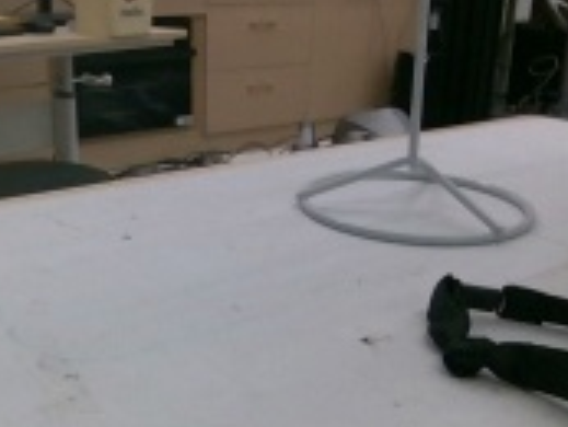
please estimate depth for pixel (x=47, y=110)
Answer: ~2.04 metres
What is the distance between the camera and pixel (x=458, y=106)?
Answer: ~2.21 metres
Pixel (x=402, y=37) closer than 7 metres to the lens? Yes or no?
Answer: yes
